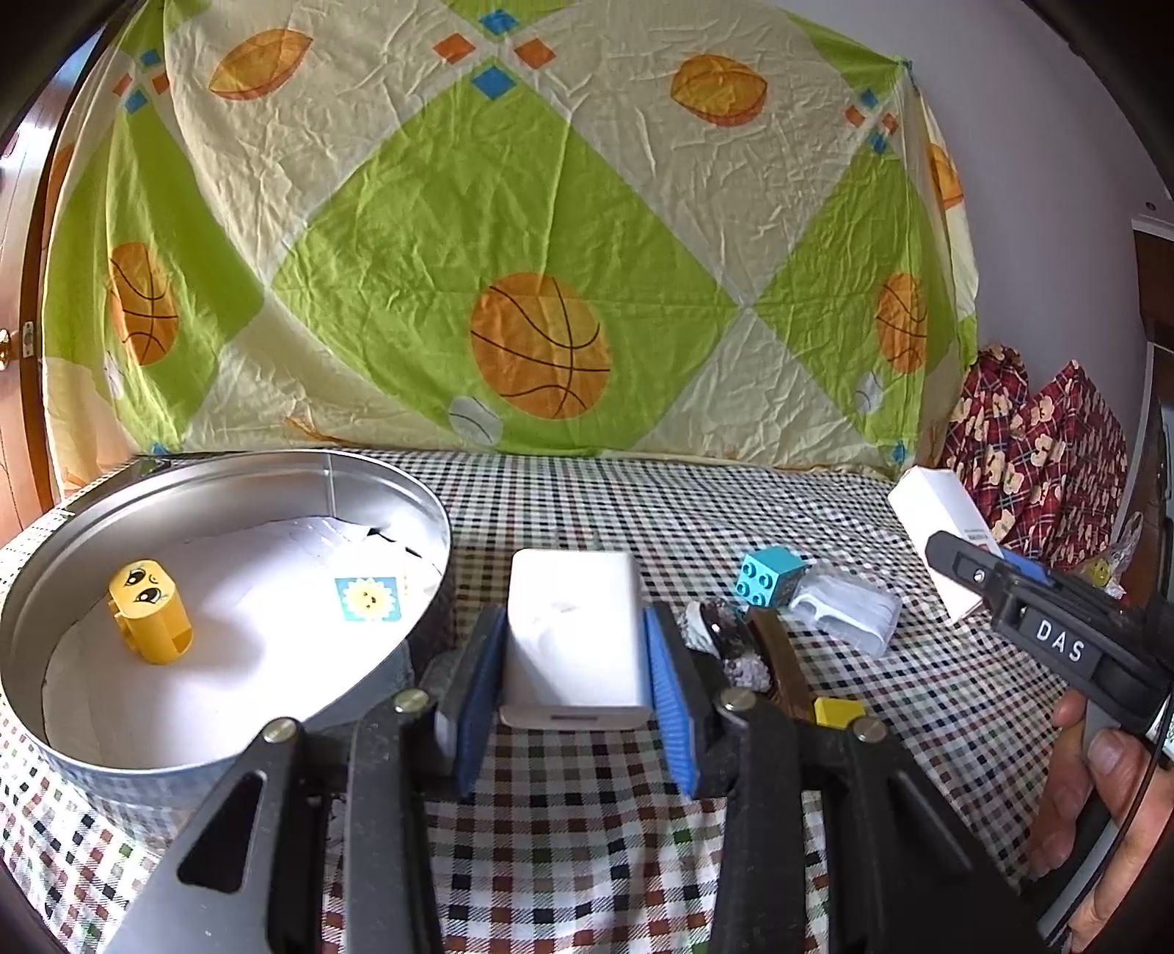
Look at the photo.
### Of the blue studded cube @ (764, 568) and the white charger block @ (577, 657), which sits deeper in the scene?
The blue studded cube.

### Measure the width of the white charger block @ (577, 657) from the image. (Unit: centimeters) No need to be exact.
About 3 cm.

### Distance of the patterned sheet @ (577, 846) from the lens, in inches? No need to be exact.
About 5 in.

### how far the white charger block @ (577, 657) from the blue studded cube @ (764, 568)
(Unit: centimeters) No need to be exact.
About 21 cm.

